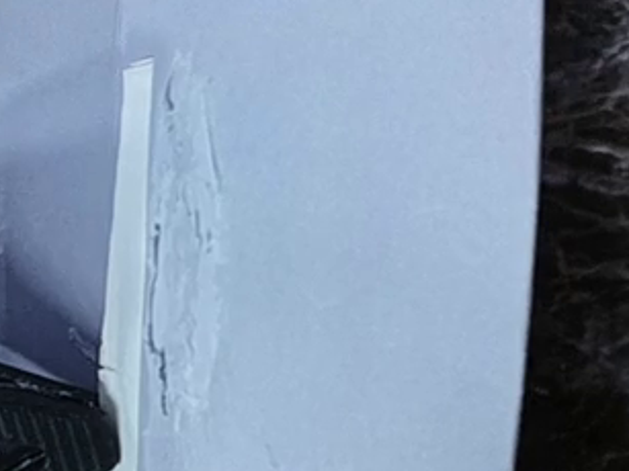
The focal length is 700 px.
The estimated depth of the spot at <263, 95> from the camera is 11 cm.
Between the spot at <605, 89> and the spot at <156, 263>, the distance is 9 cm.
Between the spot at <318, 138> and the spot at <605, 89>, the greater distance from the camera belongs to the spot at <318, 138>.
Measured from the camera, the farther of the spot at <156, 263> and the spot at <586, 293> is the spot at <156, 263>.
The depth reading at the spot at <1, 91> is 20 cm.
